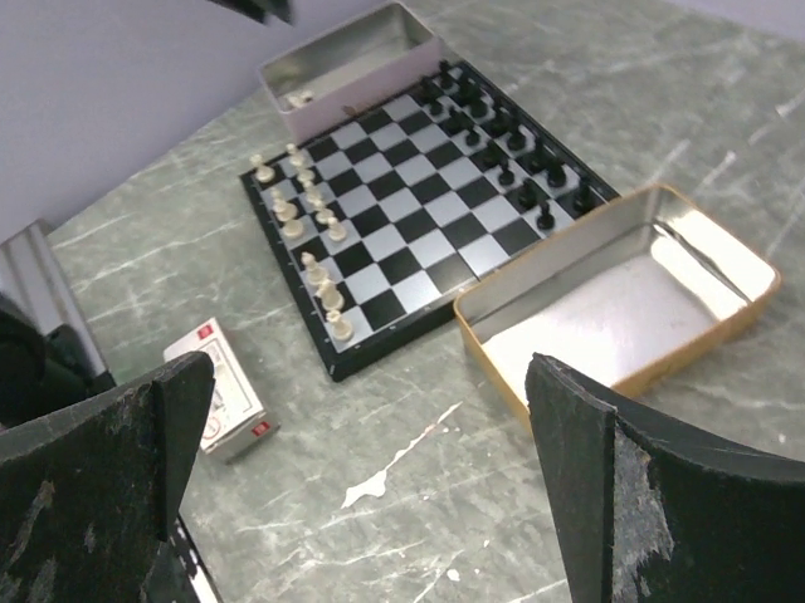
After a 200 mm push forward along its pointing axis, is the end effector still shy of the tan box at [243, 423]? Answer yes or no.
Answer: No
The shallow metal tin at [639, 288] sideways from the fingers: how far? (in millimeters) Use a full sentence.
Answer: The lateral offset of the shallow metal tin at [639, 288] from the gripper fingertips is 199 mm to the right.
In the left-right direction, how far is the tan box at [243, 423] from the fingers? (in millimeters) Use a full sentence.
Answer: The left/right displacement of the tan box at [243, 423] relative to the tool tip is 103 mm to the left.
Where does the board at [439, 225] sit laterally compared with the fingertips? (in millimeters) Use a full sentence.
Answer: The side offset from the fingertips to the board at [439, 225] works out to 50 mm to the right.
